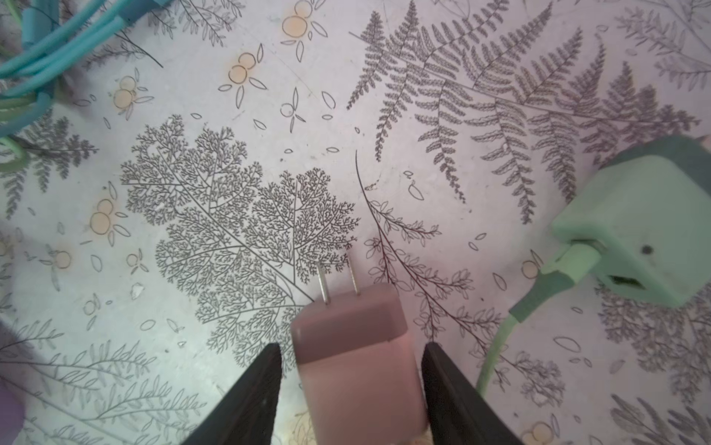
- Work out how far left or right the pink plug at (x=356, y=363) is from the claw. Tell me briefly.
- 0.003 m right or so.
